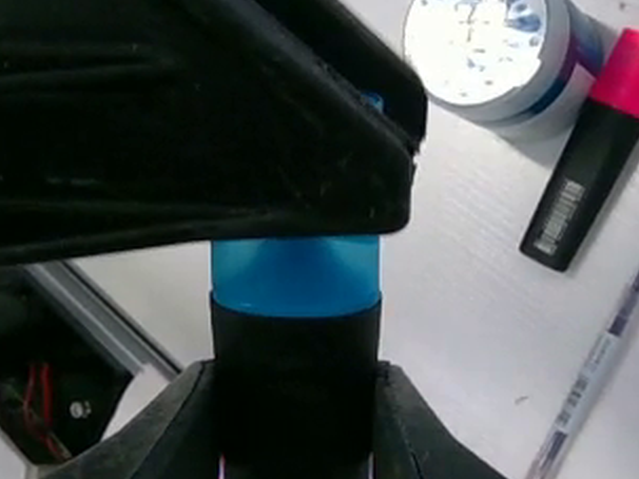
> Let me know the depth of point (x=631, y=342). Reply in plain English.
From the viewpoint of this photo, point (x=631, y=342) is 0.349 m away.
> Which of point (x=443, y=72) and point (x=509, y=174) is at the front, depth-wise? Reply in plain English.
Of point (x=443, y=72) and point (x=509, y=174), the lower depth value goes to point (x=443, y=72).
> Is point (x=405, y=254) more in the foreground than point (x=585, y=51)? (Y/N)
N
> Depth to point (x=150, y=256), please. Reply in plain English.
Measured from the camera, point (x=150, y=256) is 0.512 m away.
